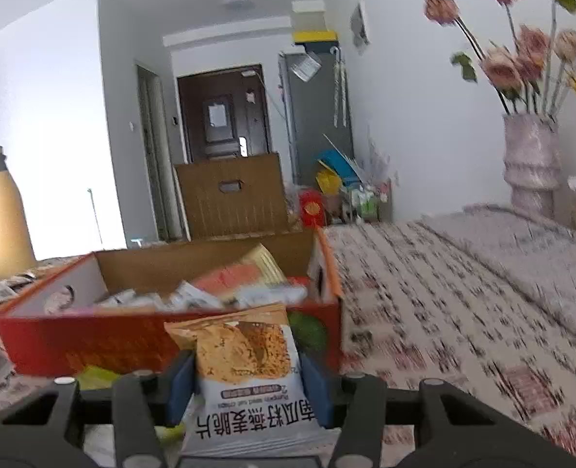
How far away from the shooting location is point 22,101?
2.426 m

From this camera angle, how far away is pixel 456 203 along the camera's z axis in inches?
49.41

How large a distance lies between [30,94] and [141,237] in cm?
175.5

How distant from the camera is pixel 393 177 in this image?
2041mm

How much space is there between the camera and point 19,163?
8.388ft

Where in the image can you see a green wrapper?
[98, 375]

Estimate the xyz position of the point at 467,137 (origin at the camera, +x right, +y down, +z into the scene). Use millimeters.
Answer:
(616, -339, 1102)

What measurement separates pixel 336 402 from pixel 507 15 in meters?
1.033

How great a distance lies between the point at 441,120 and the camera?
50.53 inches

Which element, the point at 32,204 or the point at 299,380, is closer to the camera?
the point at 299,380

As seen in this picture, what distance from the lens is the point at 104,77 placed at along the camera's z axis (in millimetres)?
2540

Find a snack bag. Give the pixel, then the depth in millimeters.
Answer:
(249,360), 124 millimeters

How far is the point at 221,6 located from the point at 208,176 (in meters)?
3.297

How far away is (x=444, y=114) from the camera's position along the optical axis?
4.084ft

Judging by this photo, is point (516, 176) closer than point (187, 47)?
Yes

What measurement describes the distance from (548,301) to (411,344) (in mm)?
182

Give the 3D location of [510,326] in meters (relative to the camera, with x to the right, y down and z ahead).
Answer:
(0.227, 0.085, 0.305)

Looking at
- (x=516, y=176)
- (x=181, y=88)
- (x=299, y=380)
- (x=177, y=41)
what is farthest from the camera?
(x=181, y=88)

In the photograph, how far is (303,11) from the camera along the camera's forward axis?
134.04 inches
